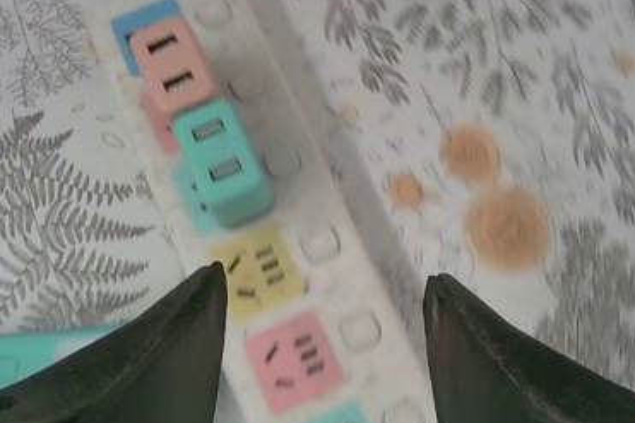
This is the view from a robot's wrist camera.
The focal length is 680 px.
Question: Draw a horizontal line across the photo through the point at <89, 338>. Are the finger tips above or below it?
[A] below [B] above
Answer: [B]

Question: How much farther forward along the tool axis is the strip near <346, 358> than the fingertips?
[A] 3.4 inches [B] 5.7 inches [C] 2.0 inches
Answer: [C]

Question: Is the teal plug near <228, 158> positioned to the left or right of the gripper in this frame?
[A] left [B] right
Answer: [A]

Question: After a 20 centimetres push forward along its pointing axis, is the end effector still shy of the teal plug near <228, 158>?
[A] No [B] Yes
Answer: [A]

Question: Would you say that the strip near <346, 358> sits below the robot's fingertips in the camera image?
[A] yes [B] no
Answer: [A]

